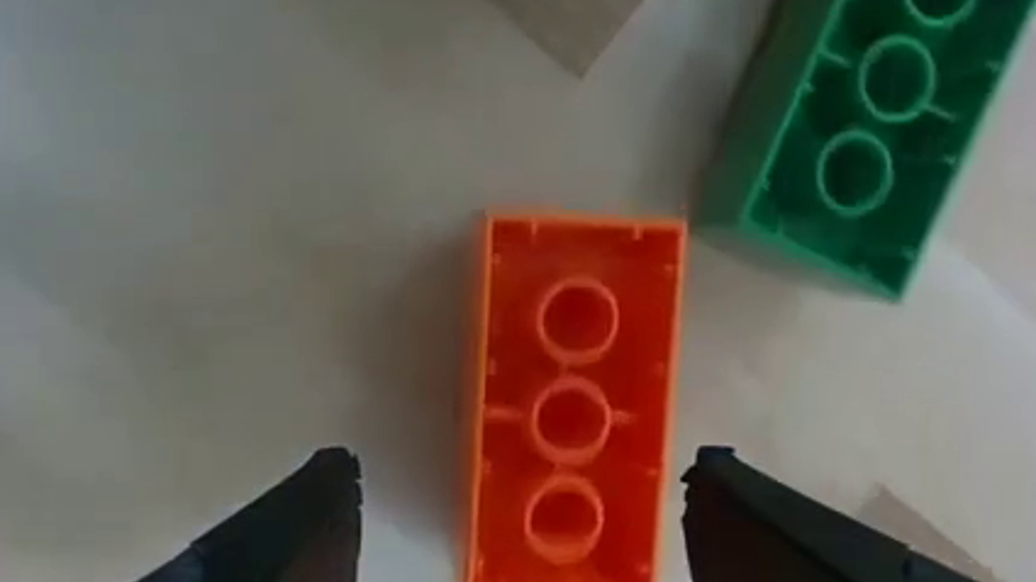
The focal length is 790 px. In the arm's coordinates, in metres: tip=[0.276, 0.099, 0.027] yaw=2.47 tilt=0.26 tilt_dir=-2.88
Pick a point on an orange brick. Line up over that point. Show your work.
Orange brick: pixel (574, 412)
Spot straight below the gripper: (502, 450)
Offset right in the image ≈ 0.011 m
Offset up in the image ≈ 0.005 m
Image right, in the arm's axes = (cos(yaw), sin(yaw)) = (cos(2.47), sin(2.47)) = (-0.783, 0.622)
Image up, in the arm's axes = (-sin(yaw), cos(yaw)) = (-0.622, -0.783)
Move = offset right × image right + offset up × image up = 0.011 × (-0.783, 0.622) + 0.005 × (-0.622, -0.783) = (-0.012, 0.003) m
Target = tip + move = (0.276, 0.099) + (-0.012, 0.003) = (0.264, 0.102) m
Distance to move = √((-0.012)² + 0.003²) = 0.012 m
Lined up already (within 0.02 m)? 0.012 < 0.02, so yes
